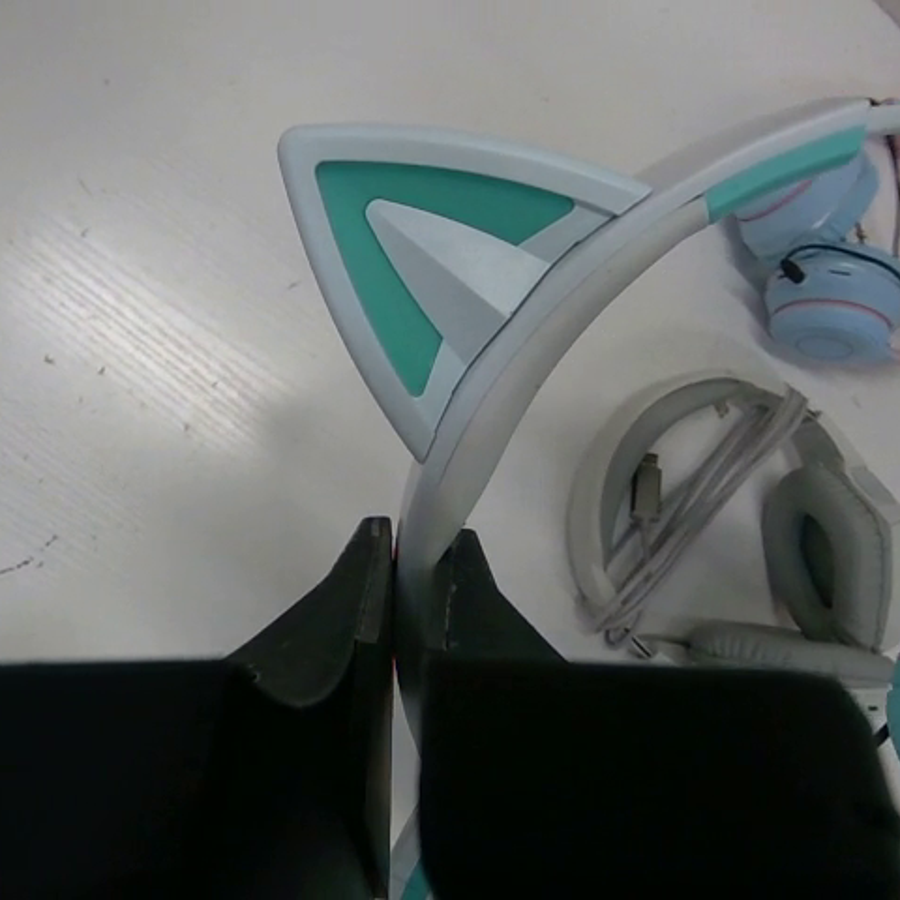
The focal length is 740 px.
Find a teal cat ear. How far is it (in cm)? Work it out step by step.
Pixel: (434, 229)
Edges: (302, 127), (515, 308)
Size in the image = sqrt((515 - 302)^2 + (308 - 127)^2) = 280 px
True size: about 4.1 cm
Distance = focal length * true size / size in the image = 740 * 4.1 / 280 = 10.8 cm
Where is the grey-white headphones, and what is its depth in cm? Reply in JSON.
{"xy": [840, 542], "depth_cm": 41.4}
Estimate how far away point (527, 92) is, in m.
0.448
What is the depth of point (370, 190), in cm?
10.9
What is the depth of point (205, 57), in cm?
39.7
